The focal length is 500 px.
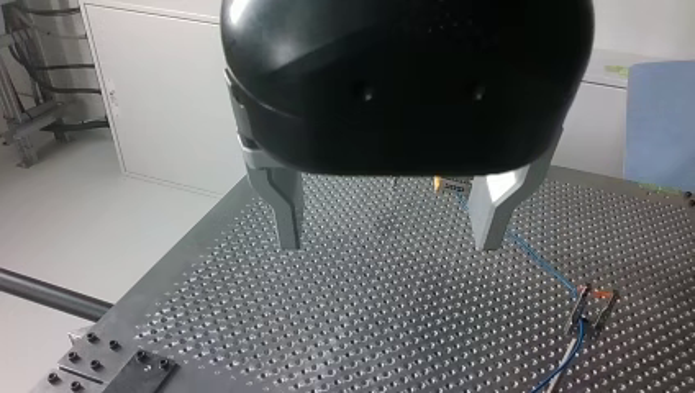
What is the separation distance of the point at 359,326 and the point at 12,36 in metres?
2.146

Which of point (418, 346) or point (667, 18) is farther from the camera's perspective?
point (667, 18)

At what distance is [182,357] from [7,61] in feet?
6.846

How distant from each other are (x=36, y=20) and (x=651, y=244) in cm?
235.0

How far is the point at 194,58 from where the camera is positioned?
5.475 ft

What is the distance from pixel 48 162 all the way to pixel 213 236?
1.802 meters

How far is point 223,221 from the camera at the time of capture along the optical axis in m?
0.786

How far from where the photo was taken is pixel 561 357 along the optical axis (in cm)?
60.8

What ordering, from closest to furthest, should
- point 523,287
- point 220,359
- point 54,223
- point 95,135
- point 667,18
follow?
point 220,359 → point 523,287 → point 667,18 → point 54,223 → point 95,135

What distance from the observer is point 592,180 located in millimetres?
959

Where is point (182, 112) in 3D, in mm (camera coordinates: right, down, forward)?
(-620, -364, 1817)

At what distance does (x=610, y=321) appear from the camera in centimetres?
66.1

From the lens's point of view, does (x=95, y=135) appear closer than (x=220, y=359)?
No

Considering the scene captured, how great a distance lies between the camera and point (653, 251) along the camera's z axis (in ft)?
2.593

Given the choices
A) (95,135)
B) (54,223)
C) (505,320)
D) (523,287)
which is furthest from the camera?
(95,135)

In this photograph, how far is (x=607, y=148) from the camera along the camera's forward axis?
1290 millimetres

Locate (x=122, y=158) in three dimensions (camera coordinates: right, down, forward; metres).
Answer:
(-0.948, -0.222, 2.052)

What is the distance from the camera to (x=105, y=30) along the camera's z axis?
5.632 ft

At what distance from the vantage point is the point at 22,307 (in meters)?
1.529

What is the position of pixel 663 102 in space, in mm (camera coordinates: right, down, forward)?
(586, -207, 944)

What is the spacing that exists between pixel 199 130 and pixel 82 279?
2.110ft

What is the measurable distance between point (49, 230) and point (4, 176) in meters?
0.491
